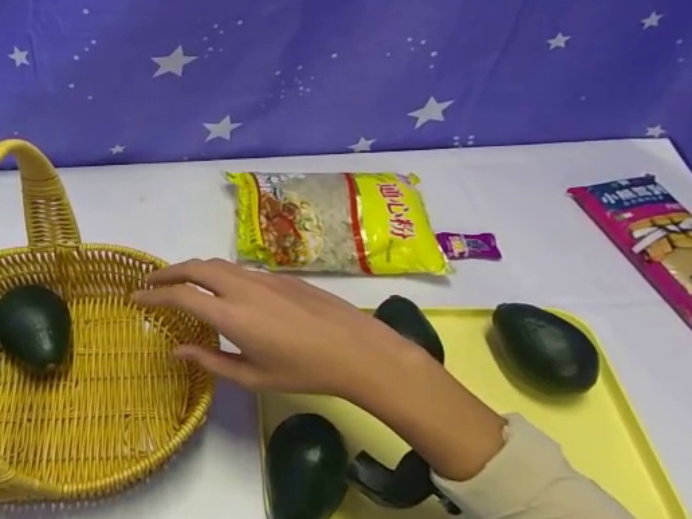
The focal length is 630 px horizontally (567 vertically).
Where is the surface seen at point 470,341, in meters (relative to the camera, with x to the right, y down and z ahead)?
(0.104, 0.079, 0.630)

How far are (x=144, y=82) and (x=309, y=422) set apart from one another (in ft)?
1.244

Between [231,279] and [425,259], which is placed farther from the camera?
[425,259]

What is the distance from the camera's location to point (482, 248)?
28.14 inches

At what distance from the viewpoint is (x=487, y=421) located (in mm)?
419

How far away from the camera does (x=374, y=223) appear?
65.3 cm

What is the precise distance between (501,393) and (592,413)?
70 millimetres

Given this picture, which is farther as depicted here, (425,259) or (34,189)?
(425,259)

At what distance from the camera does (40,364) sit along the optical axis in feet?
1.590

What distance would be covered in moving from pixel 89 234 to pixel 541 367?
450 mm

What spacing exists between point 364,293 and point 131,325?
0.237 metres

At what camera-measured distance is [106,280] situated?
1.808 feet

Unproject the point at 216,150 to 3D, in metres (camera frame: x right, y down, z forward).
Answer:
(-0.149, -0.143, 0.732)

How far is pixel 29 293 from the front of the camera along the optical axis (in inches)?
19.79

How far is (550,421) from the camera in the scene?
0.598 meters

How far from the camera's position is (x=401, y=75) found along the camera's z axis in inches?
28.15

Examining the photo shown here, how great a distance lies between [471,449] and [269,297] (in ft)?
0.474

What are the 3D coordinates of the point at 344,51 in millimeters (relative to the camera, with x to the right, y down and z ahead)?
(1, -242, 669)

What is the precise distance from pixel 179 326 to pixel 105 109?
0.861 ft

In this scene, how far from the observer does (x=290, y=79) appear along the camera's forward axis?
674 mm
